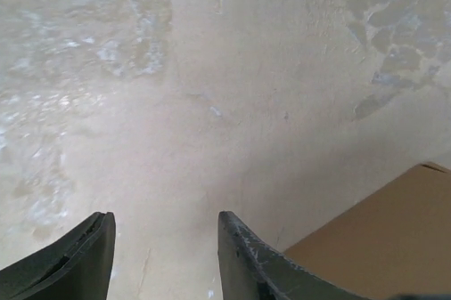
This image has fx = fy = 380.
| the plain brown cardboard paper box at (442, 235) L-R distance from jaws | right 6.4 inches |
